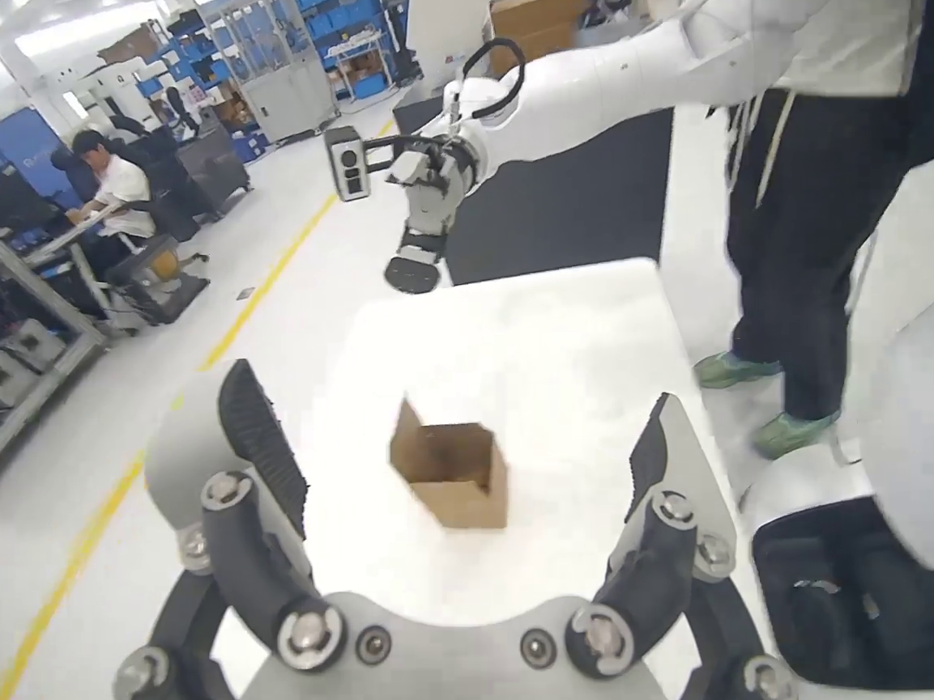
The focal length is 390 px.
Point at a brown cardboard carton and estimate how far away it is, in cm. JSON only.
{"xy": [455, 468], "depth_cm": 49.6}
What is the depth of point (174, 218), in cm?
354.3
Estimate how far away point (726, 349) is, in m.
1.326
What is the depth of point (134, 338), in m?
2.593
